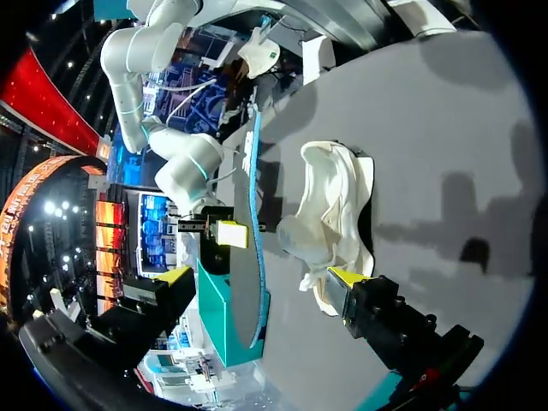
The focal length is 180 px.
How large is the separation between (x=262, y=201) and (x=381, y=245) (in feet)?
1.28

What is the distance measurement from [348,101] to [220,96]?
269.2 centimetres

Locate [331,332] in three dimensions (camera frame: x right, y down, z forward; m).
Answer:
(0.133, 0.265, 0.290)

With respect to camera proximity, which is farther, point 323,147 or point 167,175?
point 167,175

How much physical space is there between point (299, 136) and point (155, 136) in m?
0.40

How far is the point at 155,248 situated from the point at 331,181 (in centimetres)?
616.3

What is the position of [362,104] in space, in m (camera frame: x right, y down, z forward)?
(0.187, -0.197, 0.282)

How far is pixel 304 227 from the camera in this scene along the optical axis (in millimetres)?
246

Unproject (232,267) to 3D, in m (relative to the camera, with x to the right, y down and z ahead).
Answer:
(-0.043, 0.077, 0.212)

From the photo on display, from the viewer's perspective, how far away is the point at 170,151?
398 mm

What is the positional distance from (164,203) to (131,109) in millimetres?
5515

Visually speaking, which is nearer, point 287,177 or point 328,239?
point 328,239

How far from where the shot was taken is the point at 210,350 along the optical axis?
135.43 inches

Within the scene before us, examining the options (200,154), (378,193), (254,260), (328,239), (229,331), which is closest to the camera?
(254,260)

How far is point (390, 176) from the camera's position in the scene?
242mm

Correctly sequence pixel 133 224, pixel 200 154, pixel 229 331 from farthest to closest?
pixel 133 224 > pixel 229 331 > pixel 200 154

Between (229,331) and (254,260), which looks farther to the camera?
(229,331)

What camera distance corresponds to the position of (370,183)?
0.27 meters

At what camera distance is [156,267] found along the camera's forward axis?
16.294 ft

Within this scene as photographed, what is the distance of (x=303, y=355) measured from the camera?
13.22 inches

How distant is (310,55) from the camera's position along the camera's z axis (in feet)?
2.32

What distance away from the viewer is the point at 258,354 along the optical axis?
47.3 centimetres

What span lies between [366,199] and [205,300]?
0.80 meters
